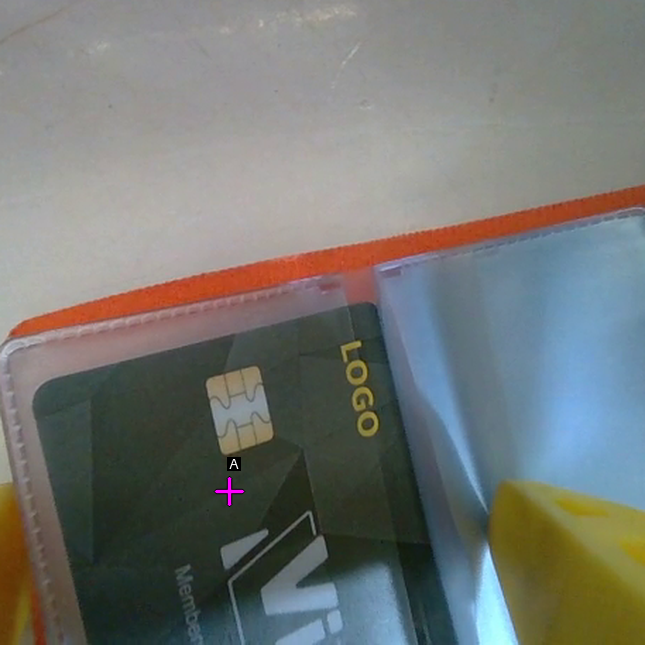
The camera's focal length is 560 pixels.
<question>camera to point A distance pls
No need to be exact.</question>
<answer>3 inches</answer>
